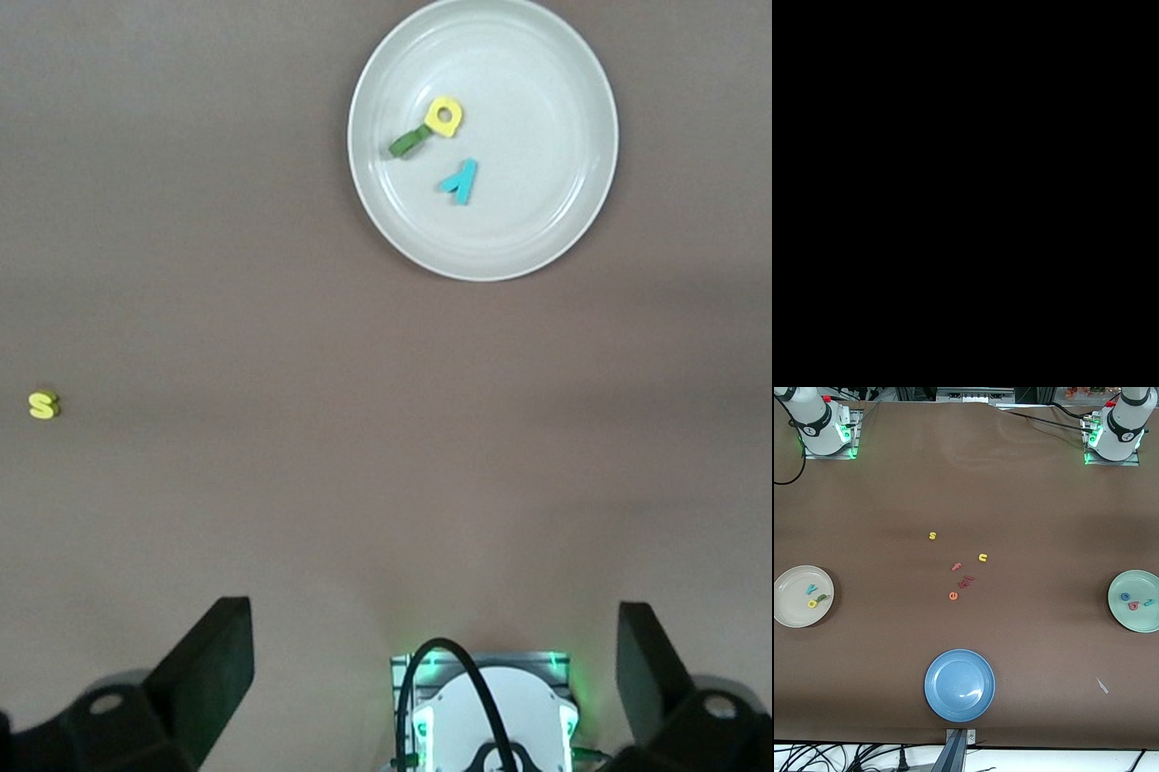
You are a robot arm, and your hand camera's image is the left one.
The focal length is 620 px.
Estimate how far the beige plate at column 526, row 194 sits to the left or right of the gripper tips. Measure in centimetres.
5 cm right.
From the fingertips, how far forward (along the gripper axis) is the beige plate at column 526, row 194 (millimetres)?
Approx. 348 mm.
